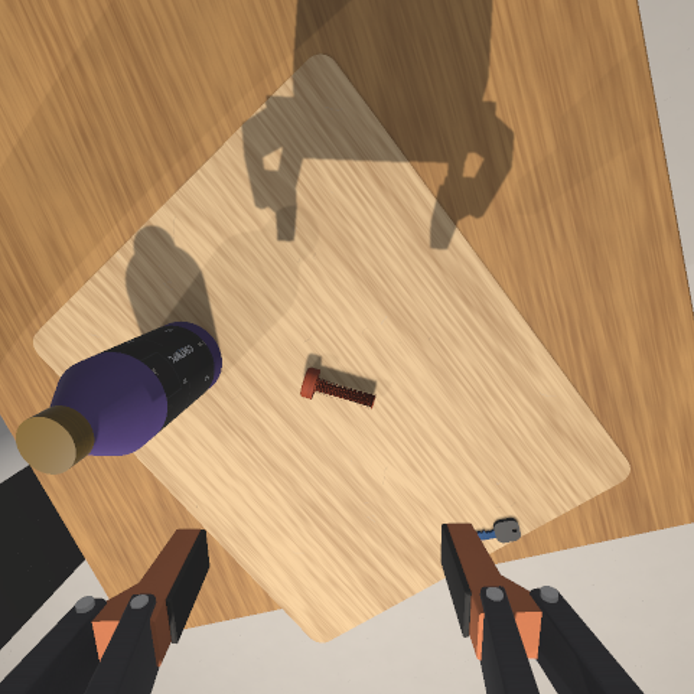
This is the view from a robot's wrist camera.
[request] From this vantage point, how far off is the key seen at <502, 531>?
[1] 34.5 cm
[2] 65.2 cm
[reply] 1
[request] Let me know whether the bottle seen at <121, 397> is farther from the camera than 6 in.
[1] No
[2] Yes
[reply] 2
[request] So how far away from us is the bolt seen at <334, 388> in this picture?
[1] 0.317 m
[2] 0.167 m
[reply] 1
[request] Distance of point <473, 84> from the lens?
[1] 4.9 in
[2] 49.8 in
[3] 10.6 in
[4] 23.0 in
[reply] 3
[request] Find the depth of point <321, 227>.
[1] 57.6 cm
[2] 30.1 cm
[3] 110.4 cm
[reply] 2
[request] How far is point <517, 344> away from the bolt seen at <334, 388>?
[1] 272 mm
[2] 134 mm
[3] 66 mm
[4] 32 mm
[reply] 2
